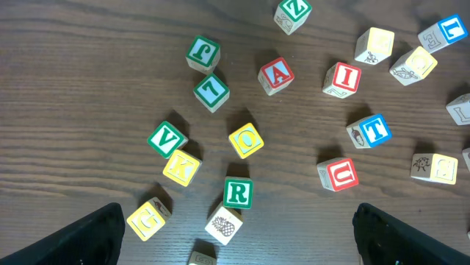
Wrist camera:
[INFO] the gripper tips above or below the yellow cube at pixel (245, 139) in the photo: Below.
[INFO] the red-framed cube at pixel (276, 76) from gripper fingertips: 20.3 cm.
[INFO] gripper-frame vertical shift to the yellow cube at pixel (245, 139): Down by 4.8 cm.
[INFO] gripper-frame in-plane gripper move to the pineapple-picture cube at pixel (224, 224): Left by 1.2 cm, down by 12.3 cm.
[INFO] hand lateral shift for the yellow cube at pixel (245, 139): Right by 1.0 cm.
